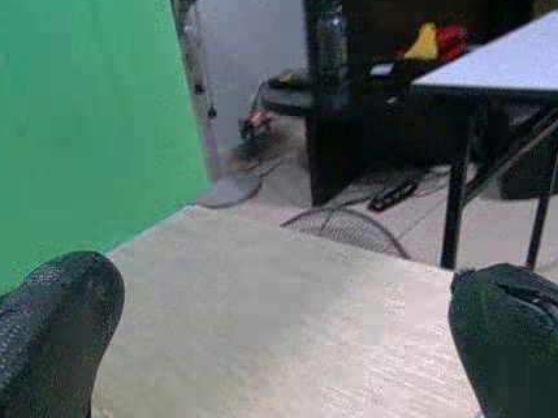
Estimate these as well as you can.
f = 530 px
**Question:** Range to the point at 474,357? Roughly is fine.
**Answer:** 9 cm

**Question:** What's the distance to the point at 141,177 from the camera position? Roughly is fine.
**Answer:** 49 cm

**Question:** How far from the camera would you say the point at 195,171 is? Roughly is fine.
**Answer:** 54 cm

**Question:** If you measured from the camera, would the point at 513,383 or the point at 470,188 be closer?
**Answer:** the point at 513,383

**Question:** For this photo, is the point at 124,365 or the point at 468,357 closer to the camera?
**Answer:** the point at 468,357

